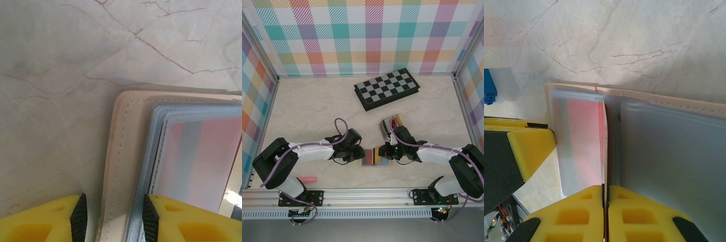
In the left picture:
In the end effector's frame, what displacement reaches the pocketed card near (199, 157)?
Right: 4 centimetres; up: 1 centimetre; forward: 2 centimetres
